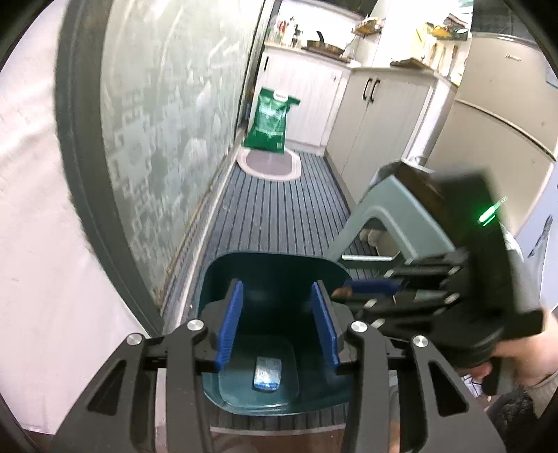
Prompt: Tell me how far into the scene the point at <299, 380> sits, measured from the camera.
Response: around 40.4 cm

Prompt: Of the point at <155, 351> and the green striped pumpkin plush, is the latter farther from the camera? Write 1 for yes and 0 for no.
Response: not in this picture

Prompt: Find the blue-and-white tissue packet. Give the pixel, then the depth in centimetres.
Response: <267, 377>, 39.3 cm

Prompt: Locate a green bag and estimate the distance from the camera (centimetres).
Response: <270, 120>, 123.7 cm

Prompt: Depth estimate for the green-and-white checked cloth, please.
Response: not found

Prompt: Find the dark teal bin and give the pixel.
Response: <272, 258>

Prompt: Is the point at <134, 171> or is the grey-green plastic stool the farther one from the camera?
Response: the grey-green plastic stool

